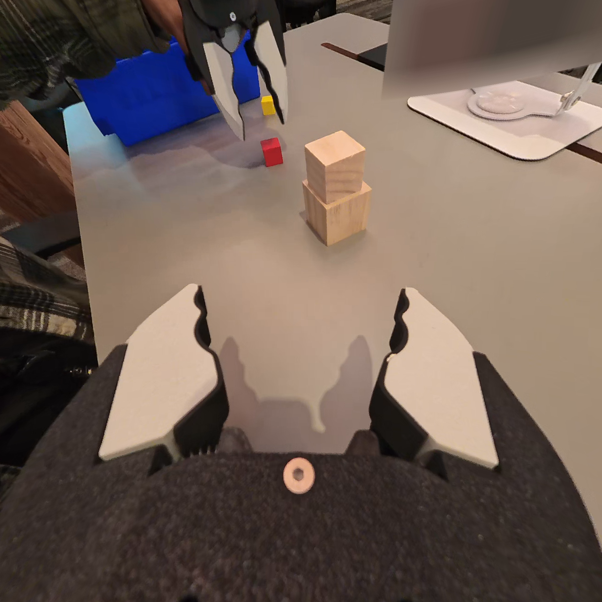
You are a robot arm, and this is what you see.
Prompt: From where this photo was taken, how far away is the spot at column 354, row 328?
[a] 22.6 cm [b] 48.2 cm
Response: a

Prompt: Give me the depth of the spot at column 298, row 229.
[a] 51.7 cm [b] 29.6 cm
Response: b

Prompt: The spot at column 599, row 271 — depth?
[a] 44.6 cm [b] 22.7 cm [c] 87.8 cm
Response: b

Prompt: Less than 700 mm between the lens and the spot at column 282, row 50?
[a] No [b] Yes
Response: b

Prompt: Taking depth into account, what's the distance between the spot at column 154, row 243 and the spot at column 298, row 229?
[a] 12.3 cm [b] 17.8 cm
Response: b

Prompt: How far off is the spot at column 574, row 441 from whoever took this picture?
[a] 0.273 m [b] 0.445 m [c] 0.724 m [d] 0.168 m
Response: d

